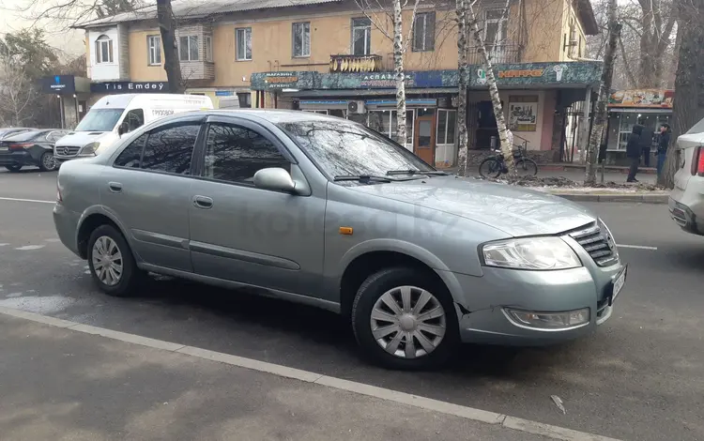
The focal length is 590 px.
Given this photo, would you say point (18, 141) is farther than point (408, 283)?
Yes

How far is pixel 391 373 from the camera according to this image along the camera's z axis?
12.6ft

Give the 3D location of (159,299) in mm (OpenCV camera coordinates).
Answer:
(-1807, 743, 5484)

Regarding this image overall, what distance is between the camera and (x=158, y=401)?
3.44 meters

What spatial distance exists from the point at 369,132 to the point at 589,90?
59.3ft

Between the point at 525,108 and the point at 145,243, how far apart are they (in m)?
21.1

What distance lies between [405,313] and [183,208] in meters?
2.12

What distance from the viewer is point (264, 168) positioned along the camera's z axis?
4469mm

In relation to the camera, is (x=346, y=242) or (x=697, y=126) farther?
(x=697, y=126)

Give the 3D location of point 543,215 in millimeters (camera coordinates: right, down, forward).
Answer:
(1252, -34, 3836)

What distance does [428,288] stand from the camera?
3.73 meters

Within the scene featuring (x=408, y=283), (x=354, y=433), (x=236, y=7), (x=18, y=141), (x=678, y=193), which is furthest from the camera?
(x=236, y=7)

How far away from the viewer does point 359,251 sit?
3914 millimetres

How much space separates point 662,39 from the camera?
1980cm

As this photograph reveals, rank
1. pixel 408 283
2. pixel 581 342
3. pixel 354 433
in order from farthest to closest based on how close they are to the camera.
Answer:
1. pixel 581 342
2. pixel 408 283
3. pixel 354 433

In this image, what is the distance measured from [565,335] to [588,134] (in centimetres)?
2022

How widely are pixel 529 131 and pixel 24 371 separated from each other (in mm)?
22441

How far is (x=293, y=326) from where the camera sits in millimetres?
4820

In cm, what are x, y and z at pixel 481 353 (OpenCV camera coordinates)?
(93, 96, 423)

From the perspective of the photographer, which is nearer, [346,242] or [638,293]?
[346,242]

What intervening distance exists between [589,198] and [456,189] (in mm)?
9985

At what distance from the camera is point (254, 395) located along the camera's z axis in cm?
349

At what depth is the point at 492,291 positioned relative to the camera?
11.5 feet
